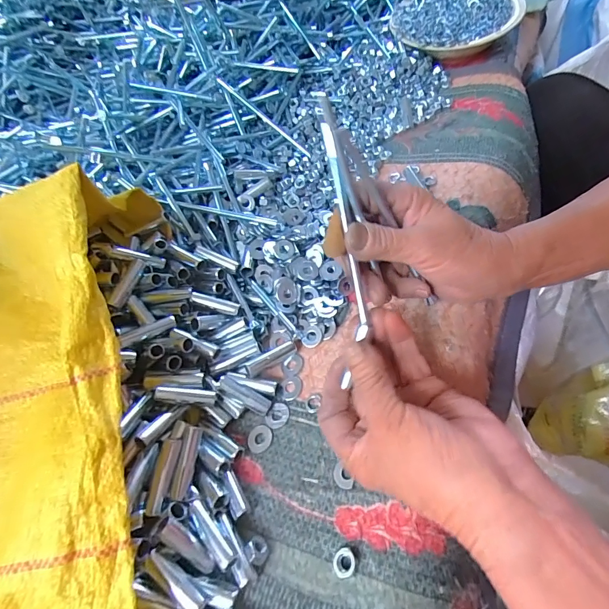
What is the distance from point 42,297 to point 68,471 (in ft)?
0.460

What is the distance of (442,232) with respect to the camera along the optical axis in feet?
0.794

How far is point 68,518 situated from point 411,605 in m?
0.191

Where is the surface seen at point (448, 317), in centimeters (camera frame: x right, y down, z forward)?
(11.5, 0.9, 30.1)

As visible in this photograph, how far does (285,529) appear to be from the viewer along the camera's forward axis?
0.896 feet

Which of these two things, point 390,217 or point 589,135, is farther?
point 589,135

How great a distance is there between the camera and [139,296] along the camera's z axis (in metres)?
0.345

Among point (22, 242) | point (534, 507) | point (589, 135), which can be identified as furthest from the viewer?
point (589, 135)

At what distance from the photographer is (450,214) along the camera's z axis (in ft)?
0.798

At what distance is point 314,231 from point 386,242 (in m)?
0.153

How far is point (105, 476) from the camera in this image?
234 millimetres

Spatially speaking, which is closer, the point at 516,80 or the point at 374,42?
the point at 516,80

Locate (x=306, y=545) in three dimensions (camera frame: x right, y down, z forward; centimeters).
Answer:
(0.4, 14.6, 26.5)

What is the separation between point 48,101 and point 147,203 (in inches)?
15.11

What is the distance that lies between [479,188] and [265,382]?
0.864ft

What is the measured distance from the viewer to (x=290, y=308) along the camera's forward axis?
13.66 inches

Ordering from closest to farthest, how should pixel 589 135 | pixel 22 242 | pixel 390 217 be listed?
pixel 390 217 → pixel 22 242 → pixel 589 135

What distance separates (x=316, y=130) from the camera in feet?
1.444

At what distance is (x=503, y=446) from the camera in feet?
0.664

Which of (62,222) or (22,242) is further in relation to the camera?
(22,242)

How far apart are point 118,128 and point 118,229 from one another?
0.468 ft

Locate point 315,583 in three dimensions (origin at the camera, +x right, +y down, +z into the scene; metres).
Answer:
(0.009, 0.160, 0.254)

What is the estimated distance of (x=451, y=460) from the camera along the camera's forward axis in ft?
0.644
